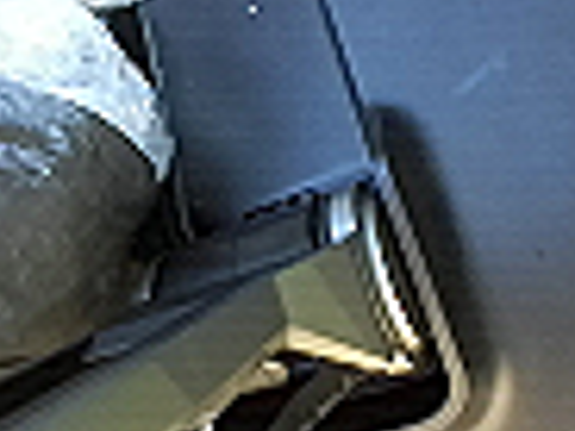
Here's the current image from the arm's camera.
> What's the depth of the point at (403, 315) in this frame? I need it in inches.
The point at (403, 315) sits about 13.0 inches away.
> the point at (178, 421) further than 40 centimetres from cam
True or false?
false
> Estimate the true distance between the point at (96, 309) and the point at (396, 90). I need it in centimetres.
The distance is about 24.4 centimetres.
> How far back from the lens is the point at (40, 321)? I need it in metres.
That's 0.330 metres.
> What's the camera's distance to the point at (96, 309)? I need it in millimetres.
Roughly 357 millimetres.
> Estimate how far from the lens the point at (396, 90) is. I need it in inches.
15.3 inches.
